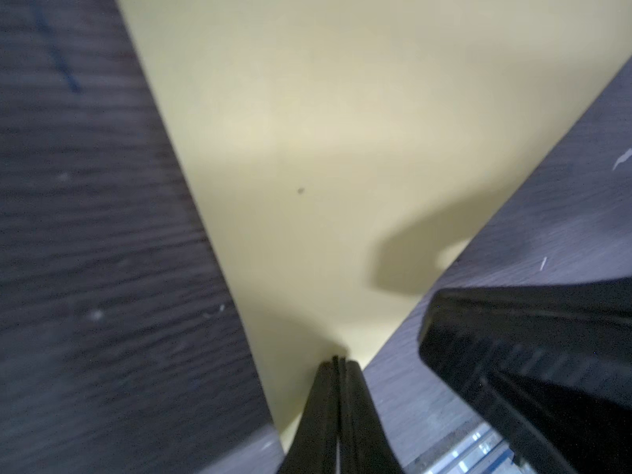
Point x=175, y=403 and the pale yellow paper at x=317, y=164 are 3 inches apart.
Point x=424, y=417 and point x=183, y=309 sit about 6 inches from each other.
Comparing point x=424, y=417 with point x=416, y=71, the nearer to the camera is point x=416, y=71.
Point x=104, y=22 appears at a camera distance of 2 inches.
The range from the camera to point x=175, y=403 is 3 inches.
Measured in 3D, the distance from point x=381, y=130 to point x=104, y=22 is 2 inches.
Looking through the camera, point x=142, y=439 is about 3 inches away.
